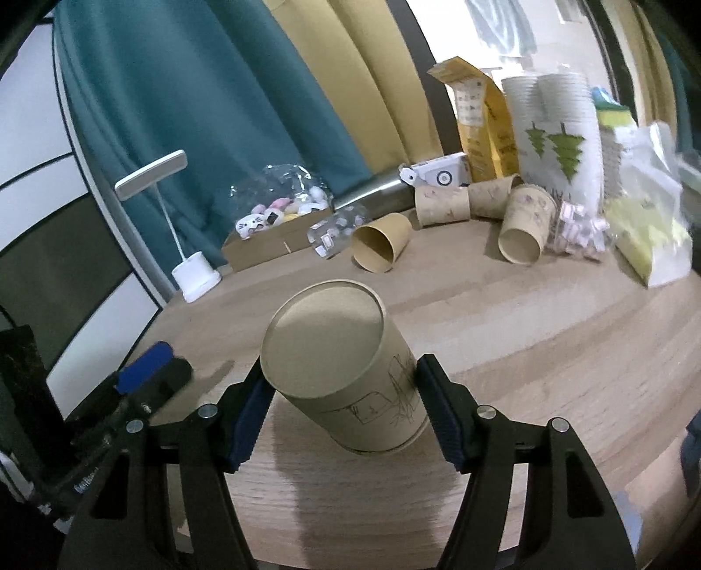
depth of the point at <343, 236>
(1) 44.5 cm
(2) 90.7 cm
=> 1
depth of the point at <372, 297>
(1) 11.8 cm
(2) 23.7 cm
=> 1
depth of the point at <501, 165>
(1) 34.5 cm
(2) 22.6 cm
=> 1
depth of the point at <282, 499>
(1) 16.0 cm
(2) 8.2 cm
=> 1
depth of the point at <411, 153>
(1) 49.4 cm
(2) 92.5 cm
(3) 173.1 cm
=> 1
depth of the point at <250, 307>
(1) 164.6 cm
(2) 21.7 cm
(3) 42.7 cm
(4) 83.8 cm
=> 3
